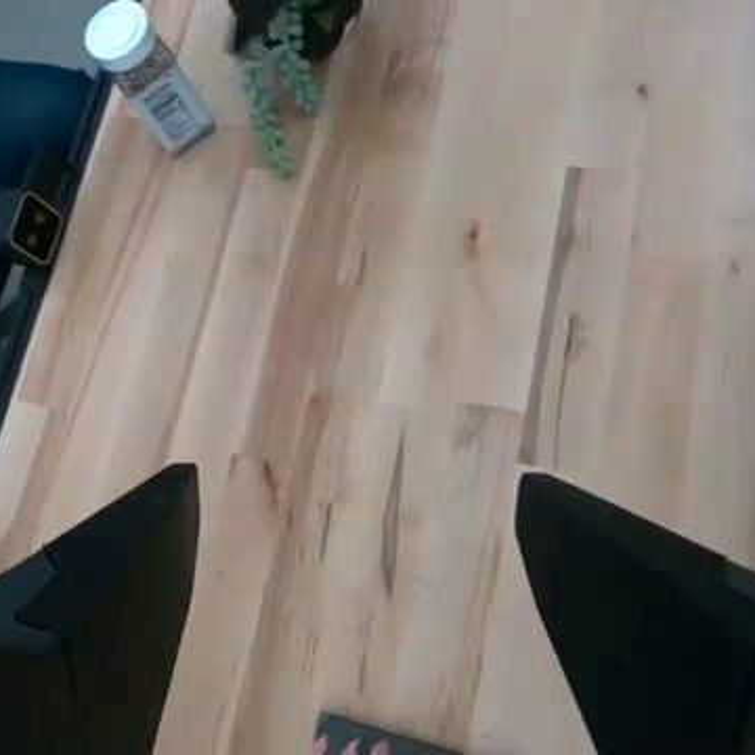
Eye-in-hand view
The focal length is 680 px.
**Question:** what correction lines the end effector up with the small green potted plant at pixel <288, 32>? horizontal and vertical
A rough figure will do. Tell me briefly.
**Answer:** Correction is 0.02 metres to the left and 0.12 metres up.

**Question:** How far in front of the end effector tip, along its axis, is the small green potted plant at pixel <288, 32>? A rough figure will do. Tell me briefly.
**Answer:** That'd be 0.41 metres.

